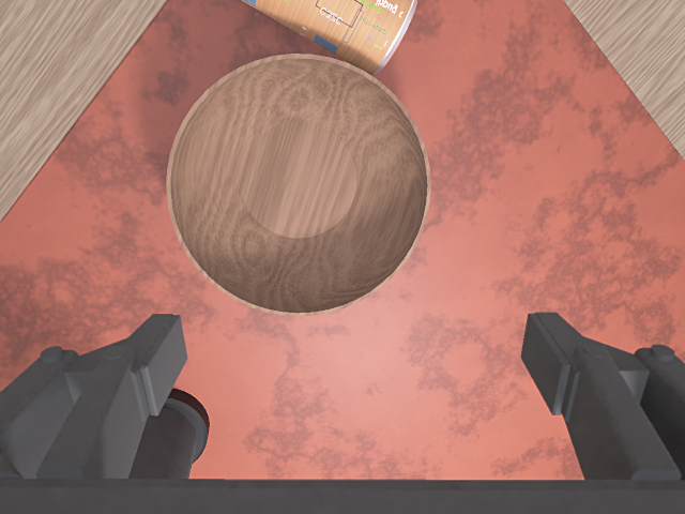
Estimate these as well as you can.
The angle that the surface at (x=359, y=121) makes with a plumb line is 49°.
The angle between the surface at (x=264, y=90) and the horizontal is 49°.
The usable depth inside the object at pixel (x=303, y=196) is 2.6in.
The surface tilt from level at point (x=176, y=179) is 80°.
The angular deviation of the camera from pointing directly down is 20°.
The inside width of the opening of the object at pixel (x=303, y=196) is 7.5in.
